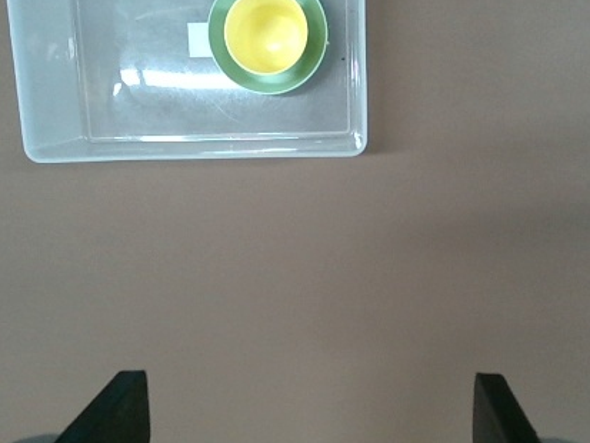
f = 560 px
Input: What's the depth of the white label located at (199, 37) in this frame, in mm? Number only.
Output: 598
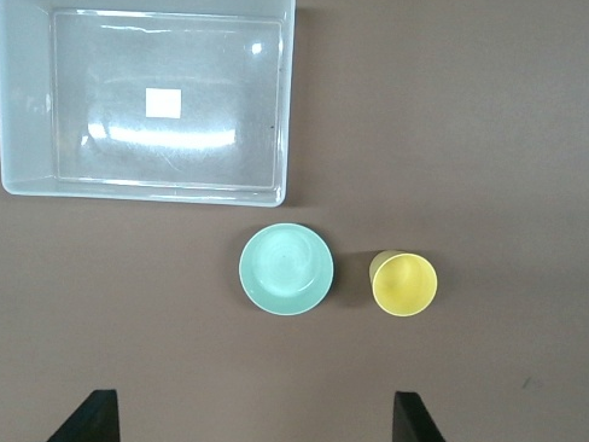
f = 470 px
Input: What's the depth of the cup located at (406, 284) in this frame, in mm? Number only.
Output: 586
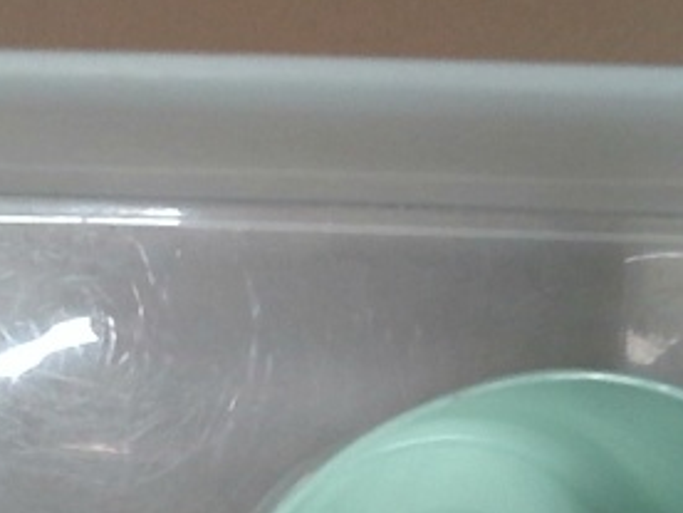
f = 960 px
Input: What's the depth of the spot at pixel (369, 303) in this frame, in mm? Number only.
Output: 248
